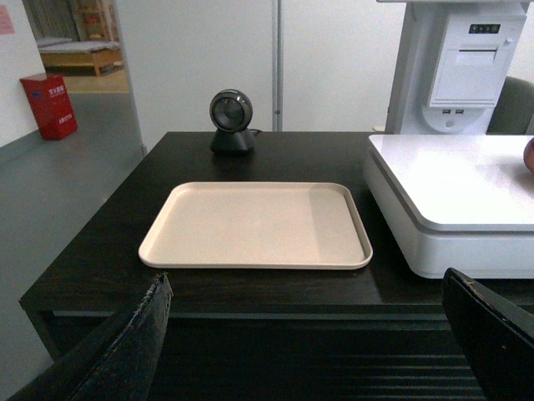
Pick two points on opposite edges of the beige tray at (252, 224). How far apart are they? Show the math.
True span ~ 29.9 cm
Endpoints: (153, 224), (362, 226)
Span in the image = sqrt((362 - 153)**2 + (226 - 224)**2) = 209 px
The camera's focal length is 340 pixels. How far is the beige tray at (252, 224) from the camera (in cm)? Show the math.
Distance from the camera = focal length * true span / span in the image = 340 * 29.9 / 209 = 48.6 cm
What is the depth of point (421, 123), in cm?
64.9
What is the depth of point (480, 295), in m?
0.084
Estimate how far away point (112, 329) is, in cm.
7.5
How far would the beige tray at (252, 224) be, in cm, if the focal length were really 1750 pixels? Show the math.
Distance from the camera = focal length * true span / span in the image = 1750 * 29.9 / 209 = 250.4 cm
